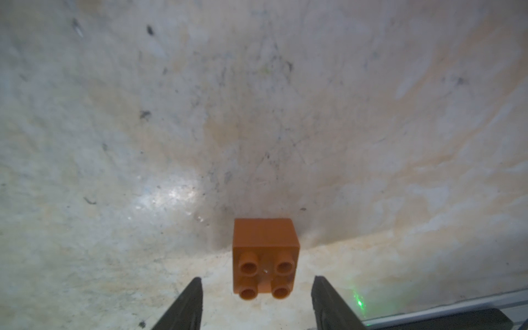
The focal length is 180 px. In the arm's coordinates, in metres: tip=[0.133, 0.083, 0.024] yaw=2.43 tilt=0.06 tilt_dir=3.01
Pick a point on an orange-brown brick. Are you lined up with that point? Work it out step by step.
Orange-brown brick: at (265, 257)
Spot straight below the gripper: (262, 280)
Error right in the image ≈ 0.001 m
Error up in the image ≈ 0.017 m
Image right, in the arm's axes = (cos(yaw), sin(yaw)) = (cos(2.43), sin(2.43)) = (-0.757, 0.653)
Image up, in the arm's axes = (-sin(yaw), cos(yaw)) = (-0.653, -0.757)
Move = error right × image right + error up × image up = 0.001 × (-0.757, 0.653) + 0.017 × (-0.653, -0.757) = (-0.012, -0.012) m
Target = tip + move = (0.133, 0.083) + (-0.012, -0.012) = (0.121, 0.071) m
Length of the move = √((-0.012)² + (-0.012)²) = 0.017 m
Lined up (within 0.02 m)? 0.017 < 0.02, so yes
